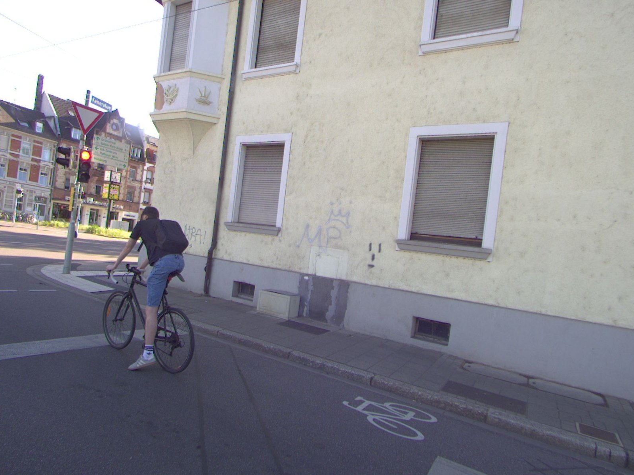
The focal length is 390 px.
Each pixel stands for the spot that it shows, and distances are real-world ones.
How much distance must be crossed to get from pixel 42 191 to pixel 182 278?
198 ft

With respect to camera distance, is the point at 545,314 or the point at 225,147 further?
the point at 225,147

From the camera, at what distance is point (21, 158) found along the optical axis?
49.9m

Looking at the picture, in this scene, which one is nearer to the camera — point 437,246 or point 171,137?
point 437,246

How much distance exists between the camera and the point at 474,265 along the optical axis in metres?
6.28

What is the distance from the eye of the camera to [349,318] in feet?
23.4

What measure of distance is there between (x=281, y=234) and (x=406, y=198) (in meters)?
2.67

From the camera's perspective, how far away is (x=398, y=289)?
268 inches

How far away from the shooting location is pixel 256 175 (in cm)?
875

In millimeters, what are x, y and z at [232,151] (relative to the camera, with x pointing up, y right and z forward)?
(1891, -1921, 8881)

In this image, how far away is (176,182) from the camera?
9.82m

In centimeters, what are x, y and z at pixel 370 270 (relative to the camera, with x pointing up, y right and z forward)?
(-58, 96, 712)

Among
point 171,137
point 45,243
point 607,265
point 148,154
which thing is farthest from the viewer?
point 148,154

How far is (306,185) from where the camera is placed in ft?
25.9

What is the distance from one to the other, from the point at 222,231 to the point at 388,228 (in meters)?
3.94

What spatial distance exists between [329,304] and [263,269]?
1.71m

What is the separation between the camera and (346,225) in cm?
738

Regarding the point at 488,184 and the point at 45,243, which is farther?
the point at 45,243

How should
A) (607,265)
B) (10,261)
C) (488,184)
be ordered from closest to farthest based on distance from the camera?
(607,265), (488,184), (10,261)

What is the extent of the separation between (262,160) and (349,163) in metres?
2.20

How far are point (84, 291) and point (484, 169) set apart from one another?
814 cm

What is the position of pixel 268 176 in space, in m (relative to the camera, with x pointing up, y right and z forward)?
(1.30, -1.08, 8.63)

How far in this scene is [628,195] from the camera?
5443 millimetres
